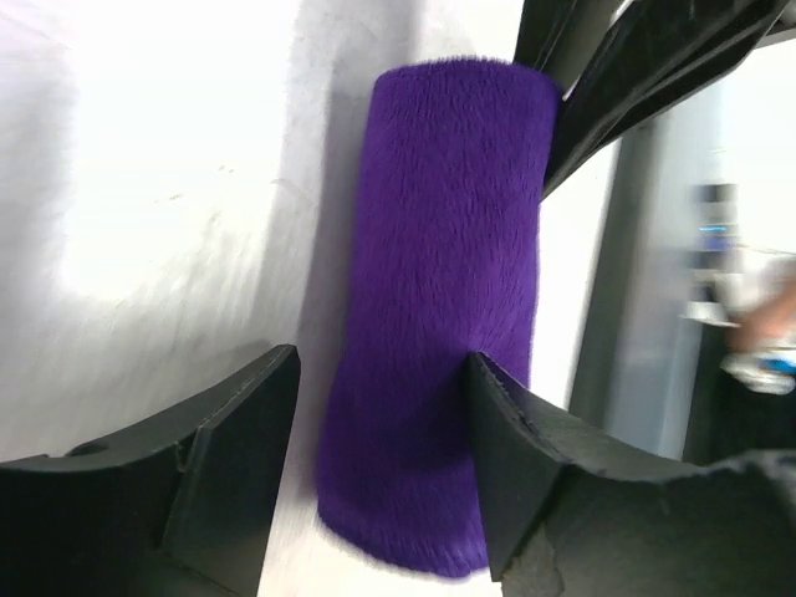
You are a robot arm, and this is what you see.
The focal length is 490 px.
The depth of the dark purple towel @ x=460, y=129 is 134 mm.
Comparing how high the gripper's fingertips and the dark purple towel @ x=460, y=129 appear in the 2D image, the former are lower.
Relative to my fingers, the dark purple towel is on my right.
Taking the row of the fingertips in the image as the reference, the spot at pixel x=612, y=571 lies below it.
